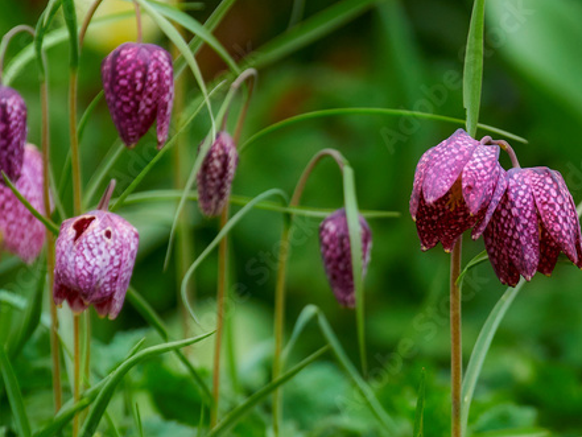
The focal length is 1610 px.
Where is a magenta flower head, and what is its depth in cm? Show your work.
Location: (95, 260)
Endpoints: (82, 310), (114, 181)
Apparent size = sqrt((114 - 82)**2 + (310 - 181)**2) = 133 px
Physical size ~ 4.6 cm
Depth = focal length * physical size / apparent size = 1610 * 4.6 / 133 = 55.7 cm
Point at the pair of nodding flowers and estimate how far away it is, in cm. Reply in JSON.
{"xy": [495, 207], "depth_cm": 55.3}
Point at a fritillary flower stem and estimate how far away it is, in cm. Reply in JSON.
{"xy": [280, 309], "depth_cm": 66.3}
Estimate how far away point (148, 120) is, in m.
0.580
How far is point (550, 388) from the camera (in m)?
0.828
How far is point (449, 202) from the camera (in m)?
0.551
